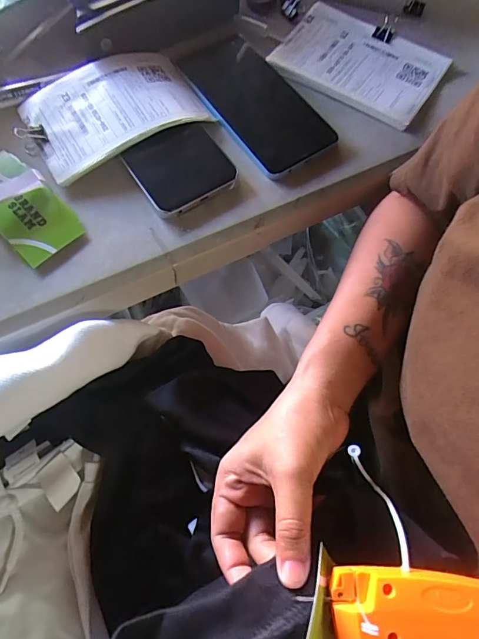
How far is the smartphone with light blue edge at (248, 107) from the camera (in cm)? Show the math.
Edge pixels: (204, 48), (306, 160)
Actual size ≈ 14.2 cm
Size in pixels = √((306 − 204)² + (160 − 48)²) = 151 px
Focal length ≈ 400 px
Depth = focal length × actual size / size in pixels = 400 × 14.2 / 151 = 37.6 cm
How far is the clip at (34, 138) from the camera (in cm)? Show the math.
Edge pixels: (15, 126), (35, 154)
Actual size ≈ 2.9 cm
Size in pixels = √((35 − 15)² + (154 − 126)²) = 34 px
Depth = focal length × actual size / size in pixels = 400 × 2.9 / 34 = 34.1 cm
